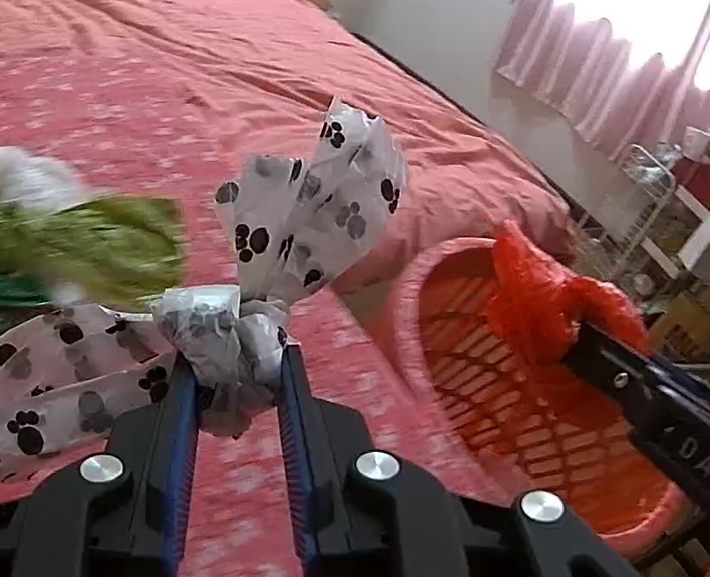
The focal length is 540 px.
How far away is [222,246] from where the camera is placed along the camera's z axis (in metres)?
0.31

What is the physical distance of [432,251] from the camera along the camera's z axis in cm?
41.6

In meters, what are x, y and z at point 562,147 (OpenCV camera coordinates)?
(1.061, -0.662, 2.500)

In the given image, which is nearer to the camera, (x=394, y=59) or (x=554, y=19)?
(x=554, y=19)

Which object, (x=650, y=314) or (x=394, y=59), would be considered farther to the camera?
(x=394, y=59)

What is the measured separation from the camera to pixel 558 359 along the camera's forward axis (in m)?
0.20

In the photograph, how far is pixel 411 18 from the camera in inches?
115.32

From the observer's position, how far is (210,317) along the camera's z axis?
11.1 centimetres

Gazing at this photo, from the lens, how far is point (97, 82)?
1.288ft

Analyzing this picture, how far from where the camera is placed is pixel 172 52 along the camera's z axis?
1.11 meters

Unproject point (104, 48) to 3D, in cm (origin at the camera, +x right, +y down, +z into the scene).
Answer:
(-53.6, -52.8, 100.9)

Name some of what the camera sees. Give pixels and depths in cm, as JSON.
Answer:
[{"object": "basket", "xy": [515, 405], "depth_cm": 54.3}, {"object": "red bag", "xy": [550, 300], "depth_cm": 18.7}]

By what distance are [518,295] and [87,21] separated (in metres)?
1.32

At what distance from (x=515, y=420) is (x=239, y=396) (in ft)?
1.62

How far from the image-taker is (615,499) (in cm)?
40.2

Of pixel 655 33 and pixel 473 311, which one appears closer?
pixel 473 311

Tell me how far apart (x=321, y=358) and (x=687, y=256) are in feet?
6.16

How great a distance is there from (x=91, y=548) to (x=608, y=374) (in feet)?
0.58
